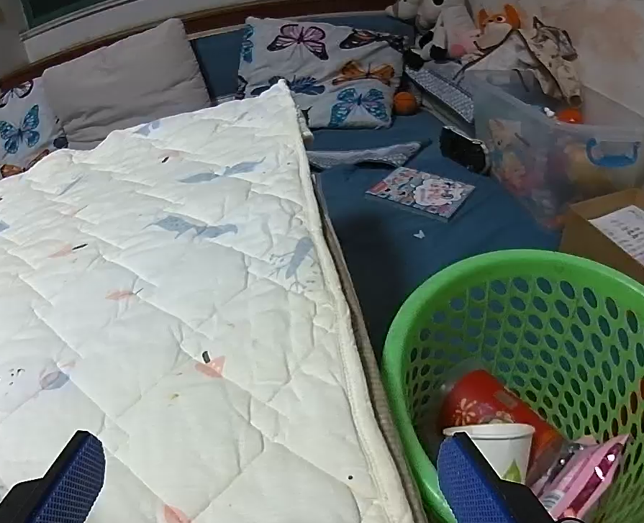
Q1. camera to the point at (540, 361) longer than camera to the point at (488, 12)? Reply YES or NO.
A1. NO

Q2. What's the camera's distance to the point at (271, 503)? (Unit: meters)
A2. 0.17 metres

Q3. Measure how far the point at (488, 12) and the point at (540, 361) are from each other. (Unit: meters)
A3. 1.34 metres

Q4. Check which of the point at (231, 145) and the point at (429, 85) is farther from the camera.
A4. the point at (429, 85)

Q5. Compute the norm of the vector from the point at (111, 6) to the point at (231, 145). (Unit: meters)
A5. 2.09 metres

